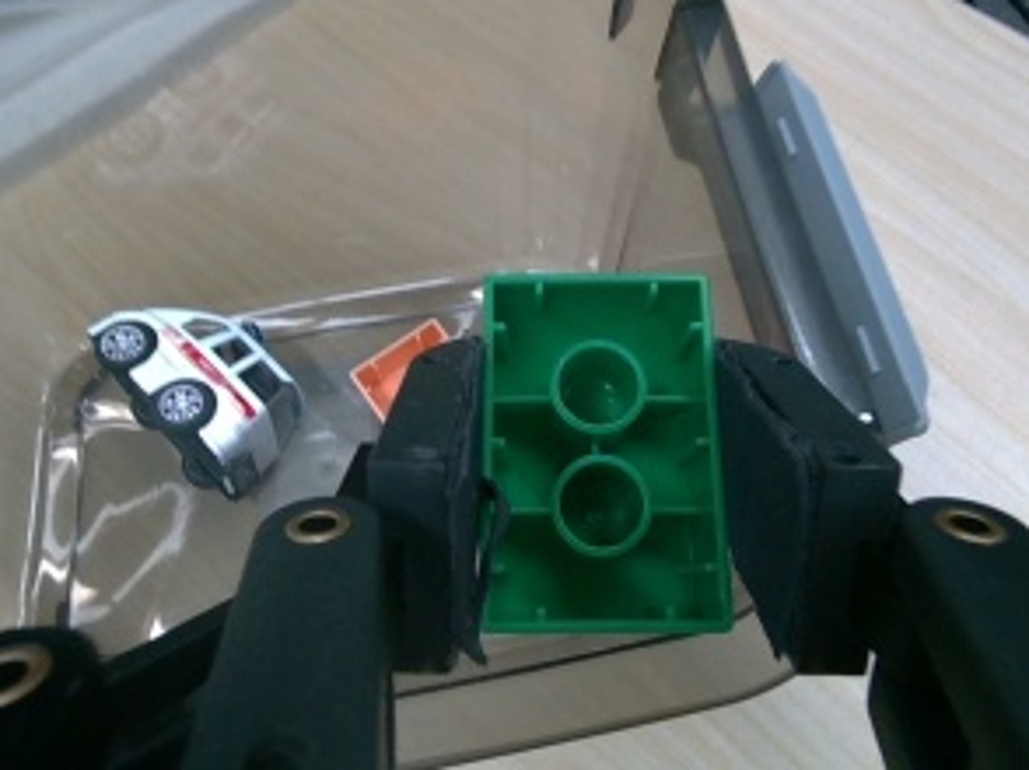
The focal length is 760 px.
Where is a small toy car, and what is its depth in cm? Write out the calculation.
Location: (208, 386)
Endpoints: (153, 309), (264, 471)
Size in the image = √((264 − 153)² + (471 − 309)²) = 196 px
Actual size ≈ 5.8 cm
Depth = focal length × actual size ÷ size in the image = 760 × 5.8 ÷ 196 = 22.5 cm
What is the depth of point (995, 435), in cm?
25.1
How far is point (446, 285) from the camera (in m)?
0.28
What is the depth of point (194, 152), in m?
0.30
